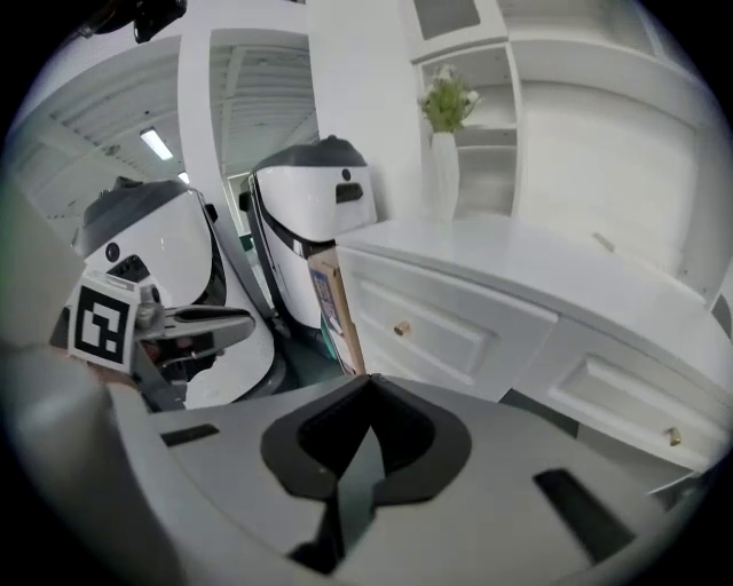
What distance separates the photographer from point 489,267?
0.191m

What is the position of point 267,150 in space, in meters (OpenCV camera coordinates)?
(-2.853, -3.858, 3.509)

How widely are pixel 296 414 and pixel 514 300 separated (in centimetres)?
21.7

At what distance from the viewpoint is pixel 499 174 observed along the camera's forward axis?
19.09 inches

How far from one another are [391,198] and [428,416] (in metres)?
1.029

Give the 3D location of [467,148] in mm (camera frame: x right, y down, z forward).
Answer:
(377, -565, 512)

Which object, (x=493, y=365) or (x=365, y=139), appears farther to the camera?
(x=365, y=139)

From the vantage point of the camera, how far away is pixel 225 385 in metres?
0.506

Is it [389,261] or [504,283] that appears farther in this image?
[389,261]

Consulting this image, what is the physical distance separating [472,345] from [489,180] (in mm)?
666

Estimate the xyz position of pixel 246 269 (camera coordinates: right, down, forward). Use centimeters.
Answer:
(-87.0, -15.4, 104.5)

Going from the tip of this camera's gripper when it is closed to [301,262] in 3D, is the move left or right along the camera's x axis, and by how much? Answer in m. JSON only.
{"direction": "left", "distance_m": 0.286}

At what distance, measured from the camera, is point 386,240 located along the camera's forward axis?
30.8 centimetres

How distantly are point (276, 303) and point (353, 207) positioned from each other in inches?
32.29

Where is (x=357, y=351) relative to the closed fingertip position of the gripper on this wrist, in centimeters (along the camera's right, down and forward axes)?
(-4.4, 16.5, 49.6)

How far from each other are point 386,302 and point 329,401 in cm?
25.8

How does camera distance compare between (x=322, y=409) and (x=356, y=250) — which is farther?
(x=356, y=250)

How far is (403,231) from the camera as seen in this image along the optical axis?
35.5 centimetres

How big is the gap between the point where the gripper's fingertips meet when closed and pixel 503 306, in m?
0.169

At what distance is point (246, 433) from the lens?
44 mm

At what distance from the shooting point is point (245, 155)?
3.171 metres

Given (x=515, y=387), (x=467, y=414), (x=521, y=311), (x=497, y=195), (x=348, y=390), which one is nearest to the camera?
(x=467, y=414)

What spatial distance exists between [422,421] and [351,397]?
38mm

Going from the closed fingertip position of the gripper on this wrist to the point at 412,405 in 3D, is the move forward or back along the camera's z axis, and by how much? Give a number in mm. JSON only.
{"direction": "back", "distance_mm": 38}

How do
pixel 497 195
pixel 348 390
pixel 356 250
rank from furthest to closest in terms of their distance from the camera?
pixel 497 195 > pixel 356 250 > pixel 348 390

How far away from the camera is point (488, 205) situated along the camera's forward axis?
22.51 inches

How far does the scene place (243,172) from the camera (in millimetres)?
3701
